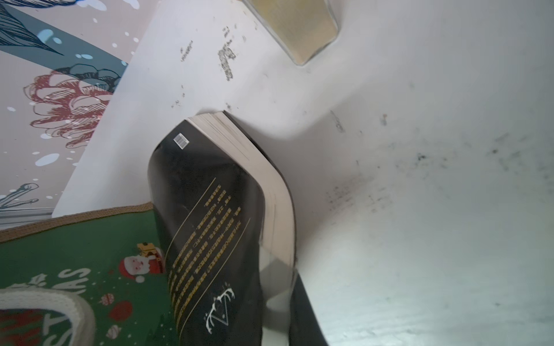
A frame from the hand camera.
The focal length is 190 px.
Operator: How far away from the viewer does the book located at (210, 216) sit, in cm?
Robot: 14.5 cm.
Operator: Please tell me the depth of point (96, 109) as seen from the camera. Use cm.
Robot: 47.9 cm.
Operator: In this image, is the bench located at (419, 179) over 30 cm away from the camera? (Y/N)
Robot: N.
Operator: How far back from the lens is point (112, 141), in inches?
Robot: 16.1 in.
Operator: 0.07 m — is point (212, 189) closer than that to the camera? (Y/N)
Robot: N.
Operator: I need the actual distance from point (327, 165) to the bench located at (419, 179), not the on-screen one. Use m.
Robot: 0.061 m.
